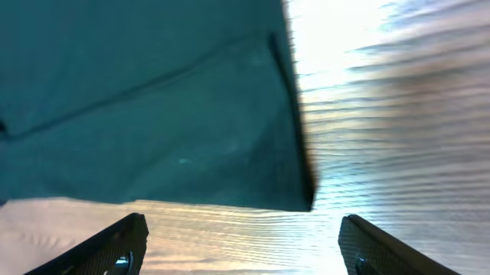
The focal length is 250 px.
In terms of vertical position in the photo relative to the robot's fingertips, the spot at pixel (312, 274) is further down.
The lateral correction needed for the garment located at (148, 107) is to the left.
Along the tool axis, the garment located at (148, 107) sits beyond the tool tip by 13.2 centimeters.
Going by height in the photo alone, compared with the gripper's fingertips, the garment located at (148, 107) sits higher.
